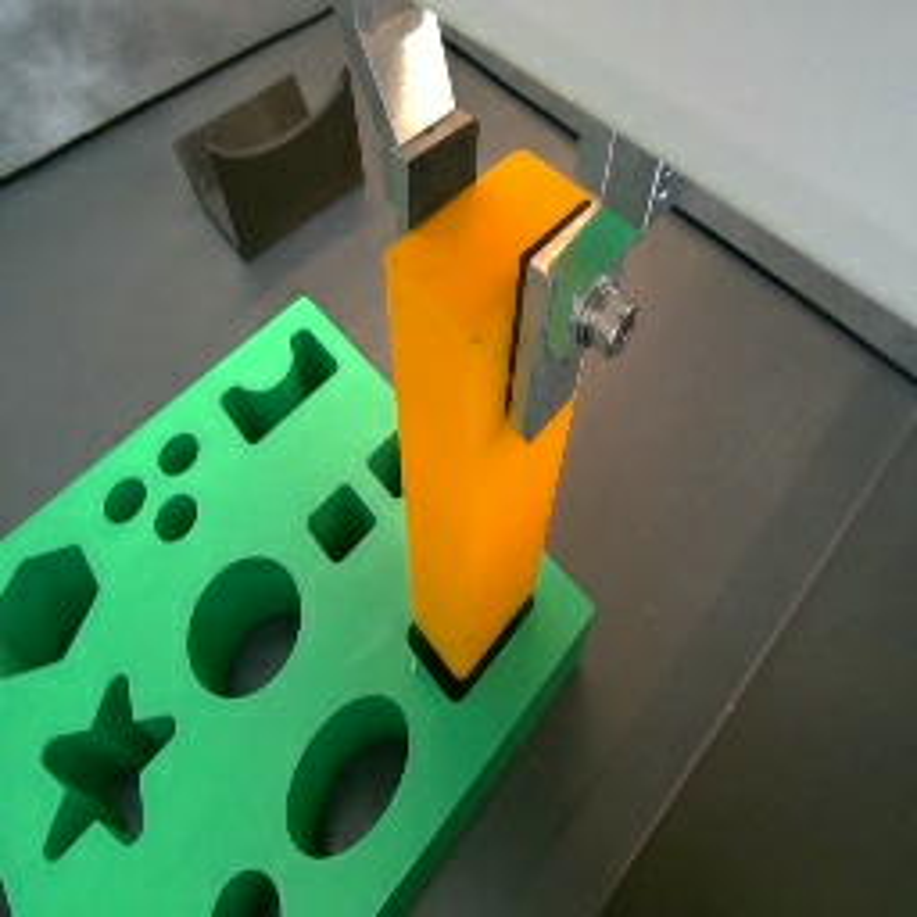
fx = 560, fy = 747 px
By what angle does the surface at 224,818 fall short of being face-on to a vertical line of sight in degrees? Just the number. 0
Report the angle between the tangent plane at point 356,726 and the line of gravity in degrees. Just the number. 2
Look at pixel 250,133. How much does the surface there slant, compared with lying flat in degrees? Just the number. 59
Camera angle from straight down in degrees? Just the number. 36
